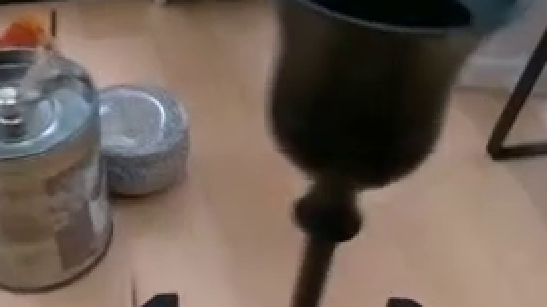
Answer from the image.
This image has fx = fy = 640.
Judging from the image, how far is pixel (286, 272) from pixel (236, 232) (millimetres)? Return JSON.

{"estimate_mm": 36}

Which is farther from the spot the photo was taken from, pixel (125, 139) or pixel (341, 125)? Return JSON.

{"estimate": "pixel (125, 139)"}

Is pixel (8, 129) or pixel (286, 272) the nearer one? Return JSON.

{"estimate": "pixel (8, 129)"}

